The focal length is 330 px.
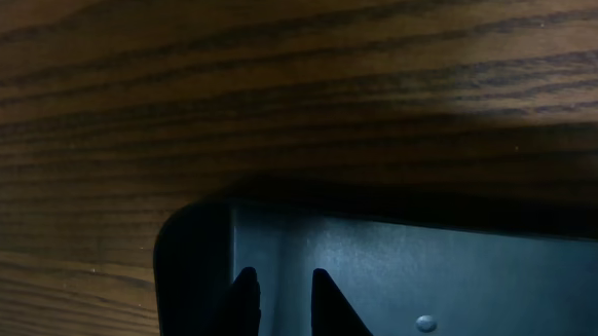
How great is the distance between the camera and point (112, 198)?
0.137 meters

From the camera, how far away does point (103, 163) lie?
0.133m

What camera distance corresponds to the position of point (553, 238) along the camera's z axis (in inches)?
4.66

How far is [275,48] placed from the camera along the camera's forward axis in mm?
114

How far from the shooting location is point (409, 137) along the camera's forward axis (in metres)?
0.118

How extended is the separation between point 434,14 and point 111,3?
11.0 cm

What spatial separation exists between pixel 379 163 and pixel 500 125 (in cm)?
4.2

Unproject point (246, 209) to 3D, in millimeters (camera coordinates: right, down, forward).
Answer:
(-21, 16, 132)

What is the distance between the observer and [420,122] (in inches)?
4.59

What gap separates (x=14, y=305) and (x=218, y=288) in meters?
0.114

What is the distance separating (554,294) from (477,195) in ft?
0.155

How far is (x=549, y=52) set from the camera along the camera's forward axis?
0.353 feet

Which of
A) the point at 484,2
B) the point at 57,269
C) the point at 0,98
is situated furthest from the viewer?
the point at 57,269

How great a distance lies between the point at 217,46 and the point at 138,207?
0.244ft

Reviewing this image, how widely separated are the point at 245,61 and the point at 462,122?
7.8cm

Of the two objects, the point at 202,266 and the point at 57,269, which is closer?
the point at 202,266

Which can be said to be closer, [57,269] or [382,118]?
[382,118]

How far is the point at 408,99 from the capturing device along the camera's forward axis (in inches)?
4.52

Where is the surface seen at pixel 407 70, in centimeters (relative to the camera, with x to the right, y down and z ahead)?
(3.6, -3.3, 11.2)

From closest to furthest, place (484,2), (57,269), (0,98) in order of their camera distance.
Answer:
(484,2) < (0,98) < (57,269)

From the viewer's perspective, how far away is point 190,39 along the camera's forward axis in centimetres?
11.5

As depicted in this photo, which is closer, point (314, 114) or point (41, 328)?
point (314, 114)

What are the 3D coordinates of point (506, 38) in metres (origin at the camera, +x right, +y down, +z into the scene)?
(0.066, -0.041, 0.108)
